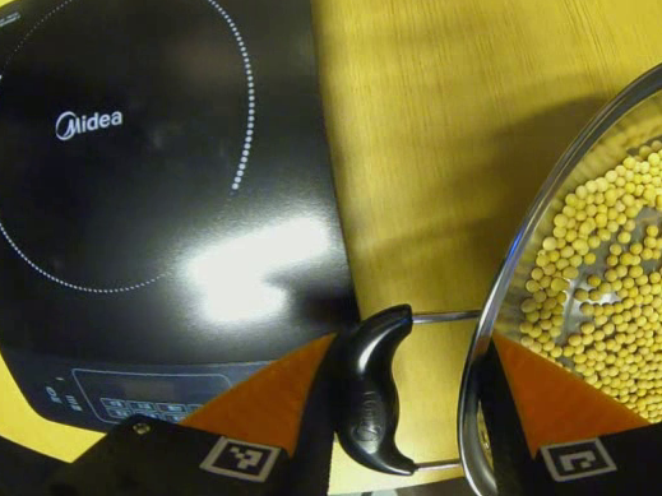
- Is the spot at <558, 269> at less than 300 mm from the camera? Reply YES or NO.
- YES
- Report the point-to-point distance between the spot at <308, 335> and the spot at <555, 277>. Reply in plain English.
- They're about 119 mm apart.
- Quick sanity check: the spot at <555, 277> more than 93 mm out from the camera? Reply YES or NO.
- YES
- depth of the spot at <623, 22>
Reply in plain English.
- Roughly 177 mm from the viewpoint.
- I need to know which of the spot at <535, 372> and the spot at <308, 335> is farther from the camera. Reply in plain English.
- That would be the spot at <308, 335>.
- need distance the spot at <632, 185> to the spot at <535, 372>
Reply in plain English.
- They're about 129 mm apart.
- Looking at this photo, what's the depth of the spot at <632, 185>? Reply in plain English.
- It's 162 mm away.
